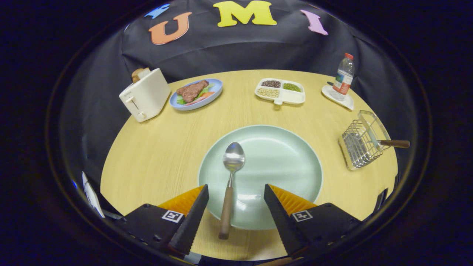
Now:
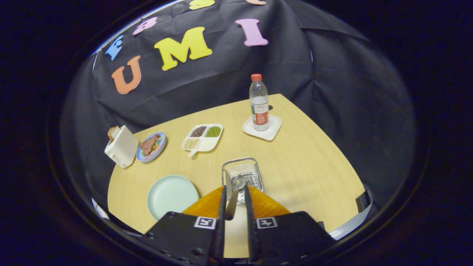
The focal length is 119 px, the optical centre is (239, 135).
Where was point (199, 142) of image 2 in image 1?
[281, 93]
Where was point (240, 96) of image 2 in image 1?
[298, 68]
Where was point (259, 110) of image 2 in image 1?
[347, 80]
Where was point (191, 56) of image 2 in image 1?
[254, 21]
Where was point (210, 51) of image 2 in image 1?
[274, 22]
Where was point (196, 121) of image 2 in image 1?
[258, 76]
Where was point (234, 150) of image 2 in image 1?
[323, 110]
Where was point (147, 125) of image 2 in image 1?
[181, 77]
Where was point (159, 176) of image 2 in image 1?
[216, 128]
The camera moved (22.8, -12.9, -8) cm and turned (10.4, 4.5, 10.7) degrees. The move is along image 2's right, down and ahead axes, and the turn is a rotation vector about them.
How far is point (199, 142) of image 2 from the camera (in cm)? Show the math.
Same point in image 1: (281, 93)
Lens distortion: too large to triangulate
Depth ≈ 43.6 cm
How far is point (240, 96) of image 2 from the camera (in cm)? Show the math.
Same point in image 1: (298, 68)
Lens distortion: too large to triangulate
Depth ≈ 80.8 cm
